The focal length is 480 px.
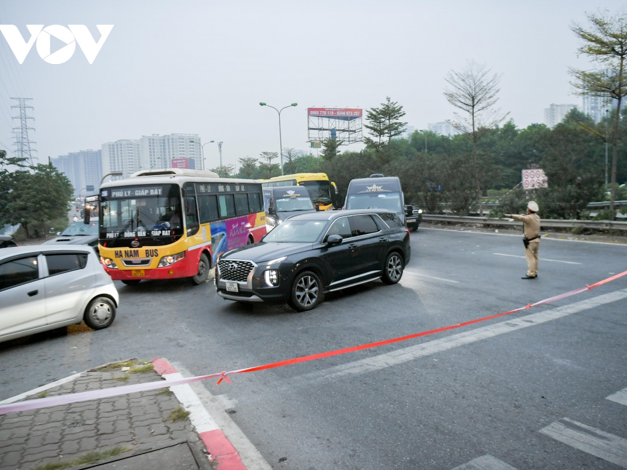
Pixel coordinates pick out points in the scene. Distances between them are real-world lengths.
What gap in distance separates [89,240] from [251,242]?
216 inches

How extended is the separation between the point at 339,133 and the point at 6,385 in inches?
2581

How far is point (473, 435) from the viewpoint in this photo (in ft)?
13.1

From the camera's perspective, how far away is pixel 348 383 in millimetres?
5172

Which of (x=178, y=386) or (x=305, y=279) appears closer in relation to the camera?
(x=178, y=386)

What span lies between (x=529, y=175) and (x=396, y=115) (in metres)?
32.9

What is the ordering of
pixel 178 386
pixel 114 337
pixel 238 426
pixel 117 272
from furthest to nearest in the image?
pixel 117 272, pixel 114 337, pixel 178 386, pixel 238 426

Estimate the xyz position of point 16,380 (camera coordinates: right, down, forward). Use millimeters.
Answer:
(-3475, 1711, 5773)

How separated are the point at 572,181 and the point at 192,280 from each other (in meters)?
15.6

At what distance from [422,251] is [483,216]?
10085mm

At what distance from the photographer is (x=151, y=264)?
1075 cm

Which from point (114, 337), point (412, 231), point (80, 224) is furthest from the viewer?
point (412, 231)

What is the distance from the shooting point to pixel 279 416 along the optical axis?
4.50 m

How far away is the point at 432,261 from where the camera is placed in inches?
545

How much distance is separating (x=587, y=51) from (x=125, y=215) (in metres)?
17.3

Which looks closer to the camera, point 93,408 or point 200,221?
point 93,408

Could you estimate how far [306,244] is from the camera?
8.94 meters

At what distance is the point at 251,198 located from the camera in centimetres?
1656

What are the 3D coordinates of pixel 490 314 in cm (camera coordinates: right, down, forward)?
(290, 129, 787)

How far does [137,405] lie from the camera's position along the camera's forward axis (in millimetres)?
4791

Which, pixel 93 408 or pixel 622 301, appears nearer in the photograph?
pixel 93 408

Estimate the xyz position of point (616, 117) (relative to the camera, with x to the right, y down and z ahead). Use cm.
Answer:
(1141, -444, 1800)

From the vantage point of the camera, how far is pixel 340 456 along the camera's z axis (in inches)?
148
